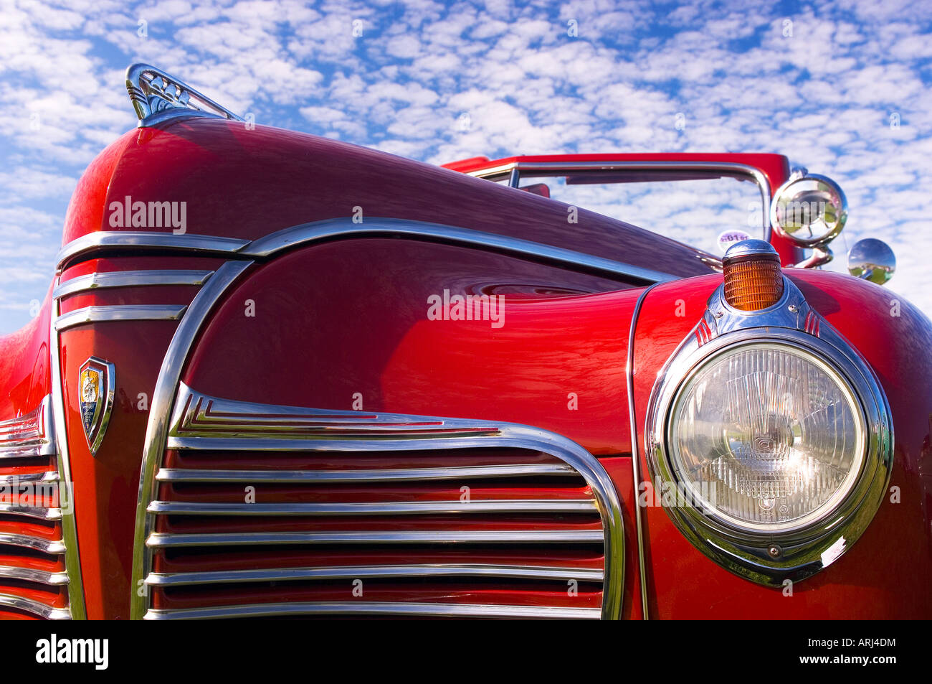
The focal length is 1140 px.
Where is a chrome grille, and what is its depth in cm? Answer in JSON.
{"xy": [373, 519], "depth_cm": 110.2}
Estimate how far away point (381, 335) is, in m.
1.229
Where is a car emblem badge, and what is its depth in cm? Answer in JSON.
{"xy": [96, 400], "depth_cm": 117.7}
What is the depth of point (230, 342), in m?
1.196
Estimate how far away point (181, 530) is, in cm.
112.4
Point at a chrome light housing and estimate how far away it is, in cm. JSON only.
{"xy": [768, 441], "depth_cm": 97.6}
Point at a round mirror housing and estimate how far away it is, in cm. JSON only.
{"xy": [809, 210], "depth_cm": 180.0}
